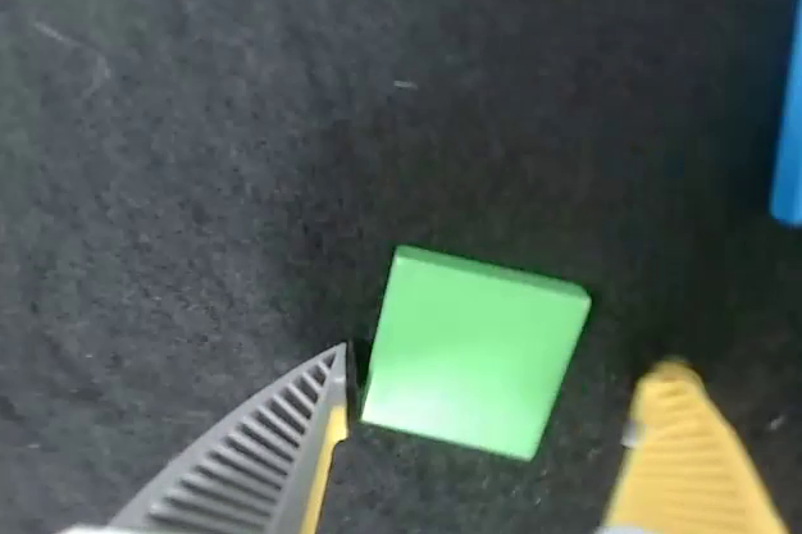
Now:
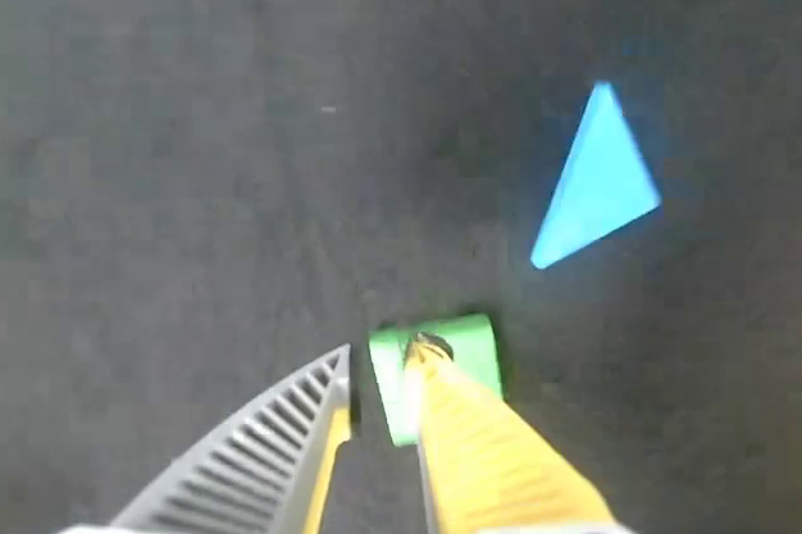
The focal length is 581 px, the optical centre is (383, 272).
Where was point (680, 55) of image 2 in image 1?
out of view
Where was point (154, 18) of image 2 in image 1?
[127, 52]
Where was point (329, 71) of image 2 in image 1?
[375, 36]
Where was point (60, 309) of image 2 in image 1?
[133, 464]
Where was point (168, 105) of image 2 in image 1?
[180, 163]
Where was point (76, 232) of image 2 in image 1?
[123, 363]
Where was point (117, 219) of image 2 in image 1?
[165, 332]
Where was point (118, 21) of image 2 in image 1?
[85, 73]
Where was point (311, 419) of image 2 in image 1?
on the gripper
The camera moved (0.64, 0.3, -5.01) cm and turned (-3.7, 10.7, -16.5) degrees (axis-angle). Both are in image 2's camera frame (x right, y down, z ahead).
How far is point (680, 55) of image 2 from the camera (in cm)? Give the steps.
Match in image 1: out of view, so can't triangulate
Estimated depth ~ 13.5 cm
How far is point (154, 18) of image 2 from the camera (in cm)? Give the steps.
Match in image 1: (127, 52)
Lens distortion: small
With the camera's turn undone = (127, 52) rotated by (3.7, -10.7, 16.5) degrees = (67, -106)
Disparity in y = -106 - 18 = -124 px
Pixels from centre = -106 - 272 = -378 px
Depth = (focal length * move down - pixels from centre * move ahead) / disparity = (581 * 0.3 - (-378) * (-5.01)) / (-124) = (174.3 - 1893.78) / (-124) = -1719.48 / (-124) = 13.9 cm
